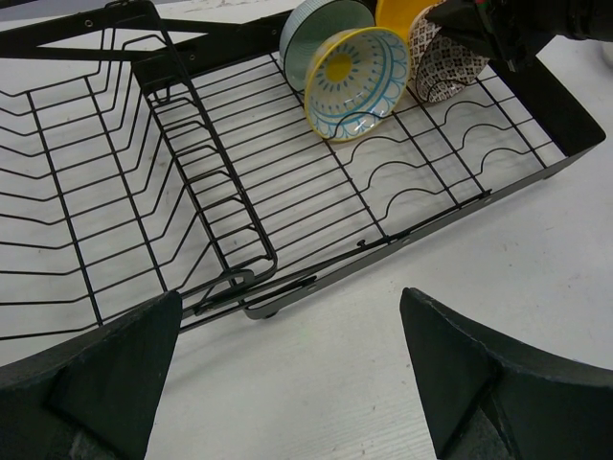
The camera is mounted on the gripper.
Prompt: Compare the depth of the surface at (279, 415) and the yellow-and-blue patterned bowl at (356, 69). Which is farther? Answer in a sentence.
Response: The yellow-and-blue patterned bowl at (356, 69) is the farther one.

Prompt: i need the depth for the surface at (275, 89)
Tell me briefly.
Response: 44.2 centimetres from the camera.

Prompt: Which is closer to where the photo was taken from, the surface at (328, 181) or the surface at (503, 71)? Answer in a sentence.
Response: It looks like the surface at (328, 181) is nearer.

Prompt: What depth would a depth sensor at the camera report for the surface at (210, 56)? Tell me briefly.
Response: Estimated at 40.9 centimetres.

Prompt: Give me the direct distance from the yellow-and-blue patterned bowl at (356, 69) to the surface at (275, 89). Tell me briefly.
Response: roughly 10.1 centimetres

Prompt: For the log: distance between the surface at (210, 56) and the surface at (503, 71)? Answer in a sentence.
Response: My estimate is 36.1 centimetres.

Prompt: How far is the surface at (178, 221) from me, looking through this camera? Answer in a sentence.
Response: The camera is 37.2 centimetres from the surface at (178, 221).

